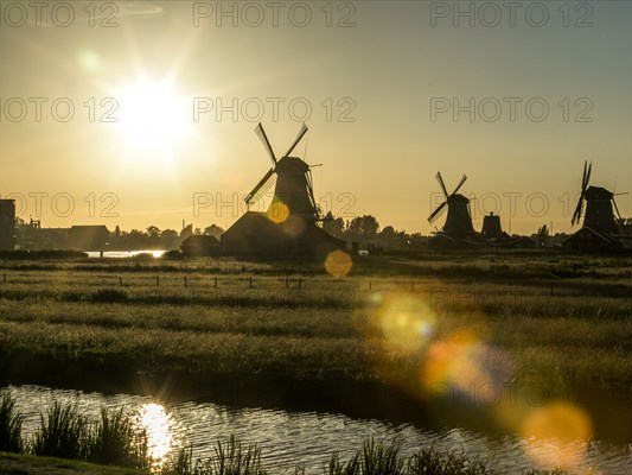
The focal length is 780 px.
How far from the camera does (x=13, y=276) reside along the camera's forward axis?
5987 cm

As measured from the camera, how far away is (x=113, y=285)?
49.7 metres

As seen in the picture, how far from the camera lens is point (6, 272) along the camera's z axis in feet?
215

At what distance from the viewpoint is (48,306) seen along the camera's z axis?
37.4 meters

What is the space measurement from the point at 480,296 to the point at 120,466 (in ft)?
99.0

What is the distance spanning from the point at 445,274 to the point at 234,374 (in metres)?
40.9

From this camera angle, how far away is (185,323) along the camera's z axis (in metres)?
31.7

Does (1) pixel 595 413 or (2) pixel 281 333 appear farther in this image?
(2) pixel 281 333

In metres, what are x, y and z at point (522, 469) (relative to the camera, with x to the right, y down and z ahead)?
(4.12, 4.63, 15.63)

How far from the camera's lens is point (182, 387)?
75.5 feet

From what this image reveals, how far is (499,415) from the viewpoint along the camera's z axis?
19.8 meters

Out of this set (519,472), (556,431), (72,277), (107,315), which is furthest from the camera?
(72,277)

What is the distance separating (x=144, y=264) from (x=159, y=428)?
60.3 m

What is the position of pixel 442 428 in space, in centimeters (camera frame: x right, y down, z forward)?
(307, 461, 1892)

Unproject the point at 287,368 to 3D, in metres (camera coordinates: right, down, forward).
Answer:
(-0.87, 3.98, 23.70)

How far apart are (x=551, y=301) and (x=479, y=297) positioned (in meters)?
3.86

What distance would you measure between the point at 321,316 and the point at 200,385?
10312 mm

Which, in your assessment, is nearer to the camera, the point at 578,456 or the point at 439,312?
the point at 578,456

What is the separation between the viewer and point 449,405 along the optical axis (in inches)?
816

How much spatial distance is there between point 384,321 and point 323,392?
10.3m

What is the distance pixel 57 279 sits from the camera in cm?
5550

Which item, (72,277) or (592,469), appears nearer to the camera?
(592,469)

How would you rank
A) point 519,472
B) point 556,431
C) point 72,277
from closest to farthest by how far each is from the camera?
point 519,472 < point 556,431 < point 72,277
